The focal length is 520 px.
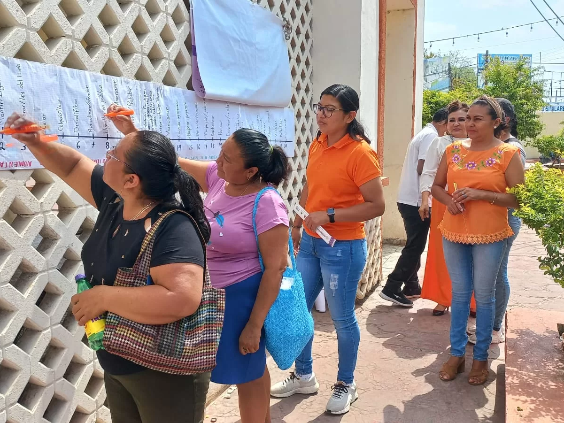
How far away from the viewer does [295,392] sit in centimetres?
312

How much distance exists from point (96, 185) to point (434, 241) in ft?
10.0

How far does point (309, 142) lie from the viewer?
4.56 metres

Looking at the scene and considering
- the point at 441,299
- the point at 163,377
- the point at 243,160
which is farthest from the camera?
the point at 441,299

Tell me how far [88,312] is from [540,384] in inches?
85.1

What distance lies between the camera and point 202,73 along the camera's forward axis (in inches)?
116

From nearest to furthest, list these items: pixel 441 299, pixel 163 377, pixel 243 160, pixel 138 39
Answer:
pixel 163 377 → pixel 243 160 → pixel 138 39 → pixel 441 299

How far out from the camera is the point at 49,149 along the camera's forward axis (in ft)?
6.11

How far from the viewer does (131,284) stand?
1.51 meters

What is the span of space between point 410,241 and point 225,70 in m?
2.50

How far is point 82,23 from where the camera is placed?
2.22 metres

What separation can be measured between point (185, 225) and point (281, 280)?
23.5 inches

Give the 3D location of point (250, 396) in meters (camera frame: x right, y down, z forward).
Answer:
(-0.13, 0.78, 2.18)

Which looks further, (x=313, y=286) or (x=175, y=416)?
(x=313, y=286)

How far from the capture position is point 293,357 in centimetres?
216

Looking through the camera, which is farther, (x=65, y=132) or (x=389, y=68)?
(x=389, y=68)

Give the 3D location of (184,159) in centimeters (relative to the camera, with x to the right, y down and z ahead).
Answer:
(-47, -25, 247)

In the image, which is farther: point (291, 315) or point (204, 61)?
point (204, 61)

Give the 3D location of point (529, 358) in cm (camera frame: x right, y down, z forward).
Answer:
(135, 80, 285)

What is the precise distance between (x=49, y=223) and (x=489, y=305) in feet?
8.08

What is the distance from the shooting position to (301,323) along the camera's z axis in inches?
85.5

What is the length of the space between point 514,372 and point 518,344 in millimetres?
373

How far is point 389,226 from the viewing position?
7.55 meters
